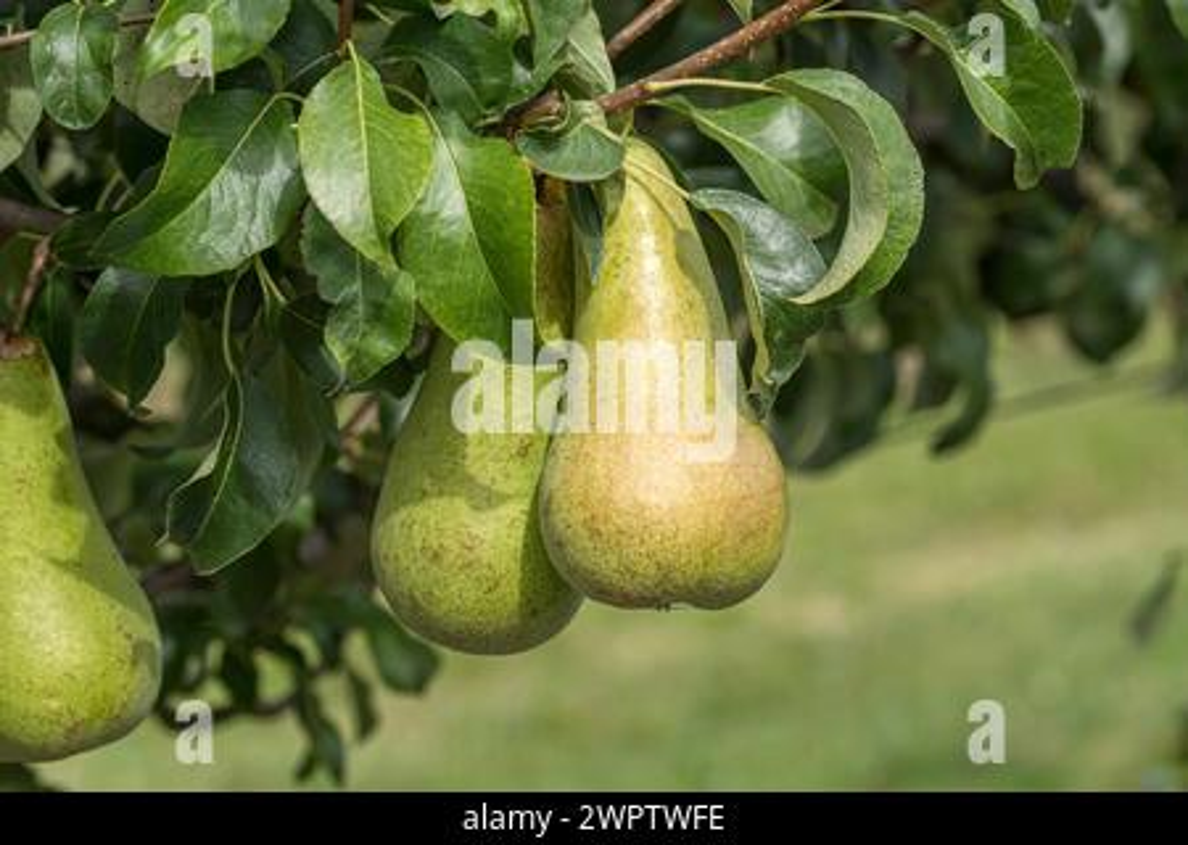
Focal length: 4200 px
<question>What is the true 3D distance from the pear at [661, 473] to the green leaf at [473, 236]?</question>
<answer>around 8.4 centimeters</answer>
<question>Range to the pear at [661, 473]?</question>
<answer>around 116.9 centimeters</answer>
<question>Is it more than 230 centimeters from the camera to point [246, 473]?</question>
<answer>no</answer>
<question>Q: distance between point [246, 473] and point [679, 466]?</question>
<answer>around 14.6 centimeters</answer>
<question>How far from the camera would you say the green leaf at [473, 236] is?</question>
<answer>around 115.8 centimeters</answer>
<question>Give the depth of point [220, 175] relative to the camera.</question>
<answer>around 116.7 centimeters</answer>
